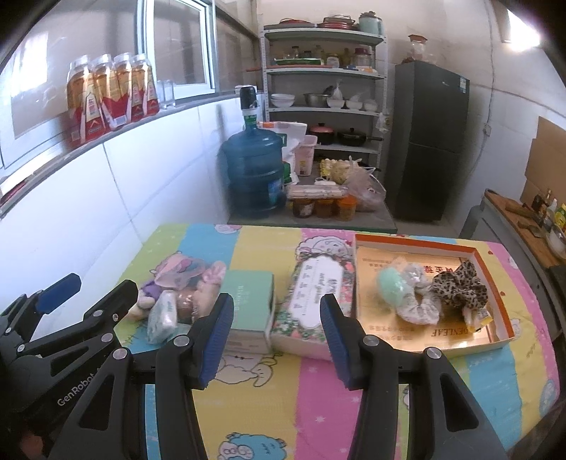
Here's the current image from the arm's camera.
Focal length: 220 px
Q1. As seen in the photo, which lies farther from the camera: the point at (404, 223) or the point at (267, 376)?
(A) the point at (404, 223)
(B) the point at (267, 376)
A1. A

Q2. Give me the direct distance from the orange-rimmed cardboard tray at (423, 337) to the floral box at (316, 290).
(A) 7.1 inches
(B) 11.7 inches
(C) 31.3 inches
(D) 19.1 inches
A2. A

Q3. Estimate depth: the floral box at (316, 290).
(A) 21.2 inches
(B) 10.3 inches
(C) 4.9 inches
(D) 2.4 inches
A3. B

Q4. Depth of the orange-rimmed cardboard tray at (423, 337) from the viewer?
(A) 9.5 inches
(B) 19.9 inches
A4. A

Q5. is the camera less than 5 inches away from the point at (327, 287)
(A) No
(B) Yes
A5. A

Q6. Judging by depth only, is the point at (147, 226) nearer to the viewer than the point at (403, 406)?
(A) No
(B) Yes
A6. A

Q7. Estimate the distance between the camera and the point at (274, 125).
(A) 81.3 inches
(B) 43.0 inches
(C) 12.0 inches
(D) 22.7 inches
A7. B

